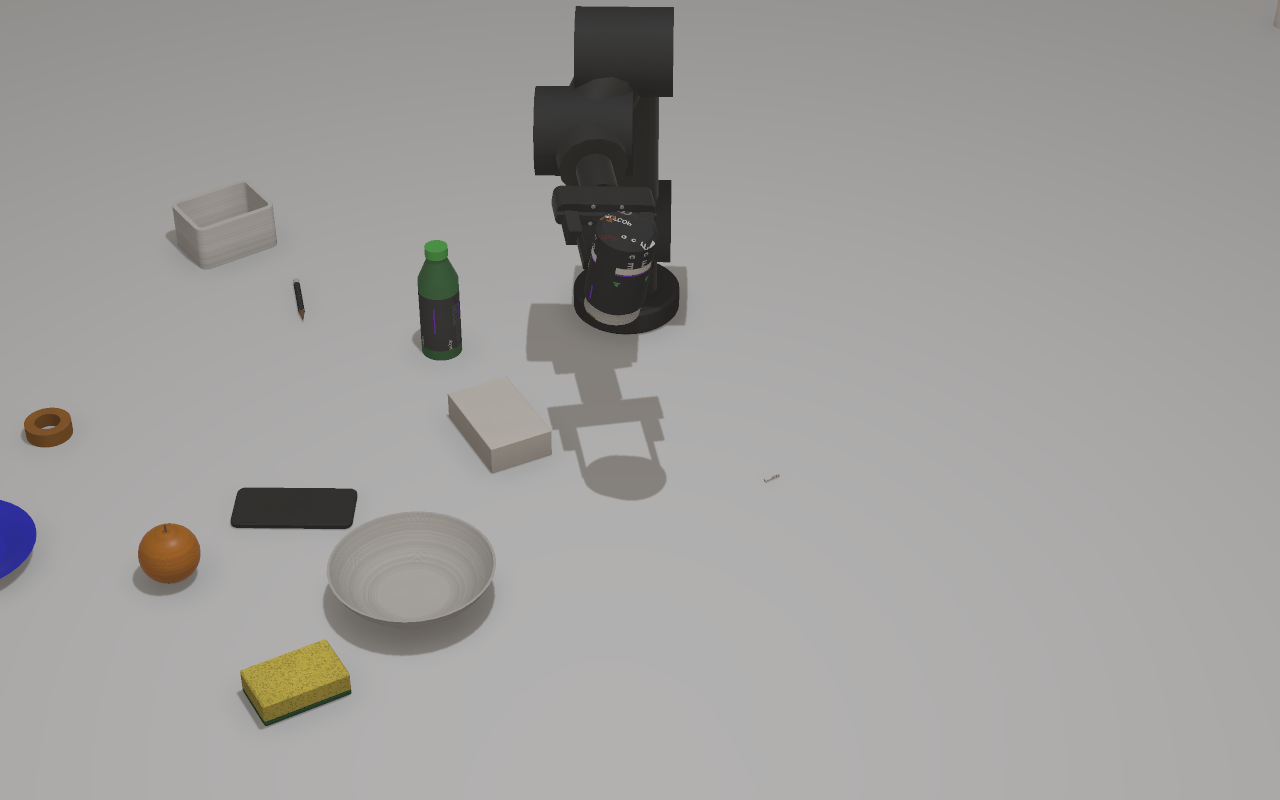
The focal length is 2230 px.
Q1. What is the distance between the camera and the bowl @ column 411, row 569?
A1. approximately 2.59 m

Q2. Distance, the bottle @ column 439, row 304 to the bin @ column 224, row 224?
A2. approximately 0.39 m

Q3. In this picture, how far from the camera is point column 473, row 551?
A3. approximately 2.58 m

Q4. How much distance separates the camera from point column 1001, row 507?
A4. approximately 2.69 m

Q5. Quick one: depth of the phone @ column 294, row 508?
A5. approximately 2.67 m

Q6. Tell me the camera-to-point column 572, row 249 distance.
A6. approximately 3.15 m

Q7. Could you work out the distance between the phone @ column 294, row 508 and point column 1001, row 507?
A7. approximately 0.85 m

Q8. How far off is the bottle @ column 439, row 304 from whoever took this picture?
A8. approximately 2.88 m

